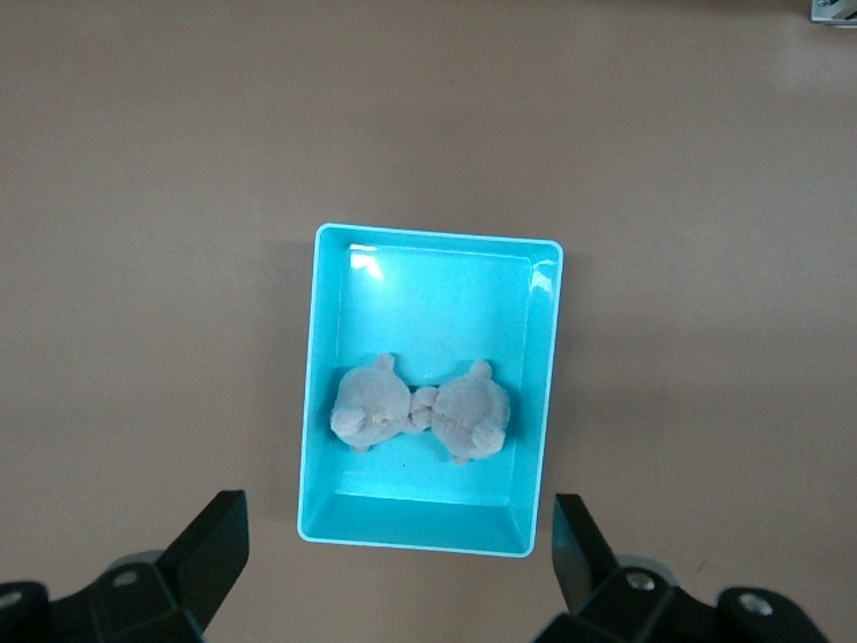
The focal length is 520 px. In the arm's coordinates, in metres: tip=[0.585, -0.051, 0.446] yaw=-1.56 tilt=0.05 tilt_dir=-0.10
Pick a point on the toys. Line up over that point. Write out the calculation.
Toys: pixel (422, 409)
Spot straight below the gripper: (422, 366)
Error right in the image ≈ -0.001 m
Error up in the image ≈ -0.044 m
Image right, in the arm's axes = (cos(yaw), sin(yaw)) = (cos(-1.56), sin(-1.56)) = (0.011, -1.000)
Image up, in the arm's axes = (-sin(yaw), cos(yaw)) = (1.000, 0.011)
Move = error right × image right + error up × image up = -0.001 × (0.011, -1.000) + (-0.044) × (1.000, 0.011) = (-0.044, 0.001) m
Goal = tip + move = (0.585, -0.051) + (-0.044, 0.001) = (0.541, -0.050) m
Length of the move = √((-0.044)² + 0.001²) = 0.044 m
Lined up before moving (within 0.02 m)? 0.044 ≥ 0.02, so no
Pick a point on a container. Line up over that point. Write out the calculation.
Container: pixel (398, 536)
Spot straight below the gripper: (422, 366)
Error right in the image ≈ -0.029 m
Error up in the image ≈ -0.170 m
Image right, in the arm's axes = (cos(yaw), sin(yaw)) = (cos(-1.56), sin(-1.56)) = (0.011, -1.000)
Image up, in the arm's axes = (-sin(yaw), cos(yaw)) = (1.000, 0.011)
Move = error right × image right + error up × image up = -0.029 × (0.011, -1.000) + (-0.170) × (1.000, 0.011) = (-0.170, 0.027) m
Goal = tip + move = (0.585, -0.051) + (-0.170, 0.027) = (0.415, -0.024) m
Length of the move = √((-0.170)² + 0.027²) = 0.172 m
Lined up before moving (within 0.02 m)? 0.172 ≥ 0.02, so no
